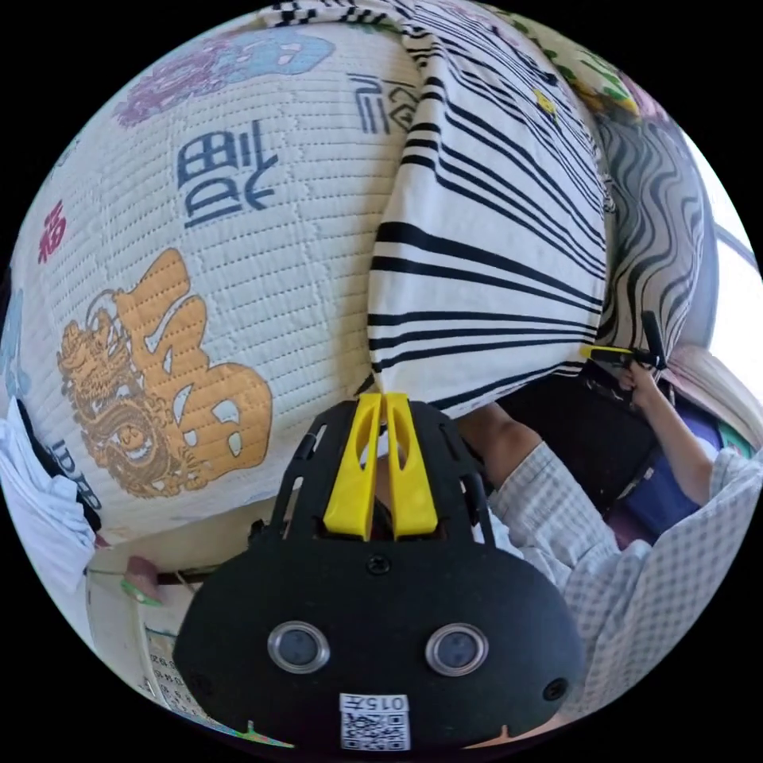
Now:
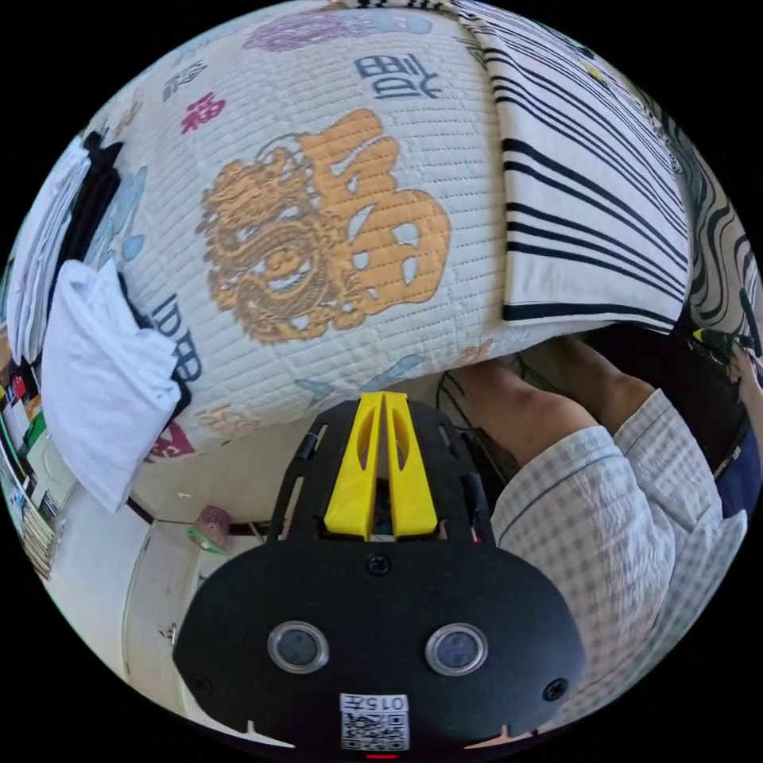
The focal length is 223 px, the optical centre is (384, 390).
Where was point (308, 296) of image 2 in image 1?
[158, 466]
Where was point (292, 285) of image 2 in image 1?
[143, 457]
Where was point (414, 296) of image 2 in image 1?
[244, 463]
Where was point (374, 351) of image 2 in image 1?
[224, 499]
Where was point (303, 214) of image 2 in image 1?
[134, 394]
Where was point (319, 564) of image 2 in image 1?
on the gripper
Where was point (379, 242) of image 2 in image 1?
[203, 420]
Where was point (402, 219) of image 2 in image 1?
[220, 396]
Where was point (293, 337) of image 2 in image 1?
[157, 494]
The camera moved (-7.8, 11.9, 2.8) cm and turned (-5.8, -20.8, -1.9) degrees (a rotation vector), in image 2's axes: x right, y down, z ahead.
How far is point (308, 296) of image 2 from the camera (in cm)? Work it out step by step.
Match in image 1: (158, 466)
Lens distortion: too large to triangulate
Estimated depth ~ 16.5 cm
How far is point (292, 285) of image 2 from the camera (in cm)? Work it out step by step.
Match in image 1: (143, 457)
Lens distortion: too large to triangulate
Estimated depth ~ 15.9 cm
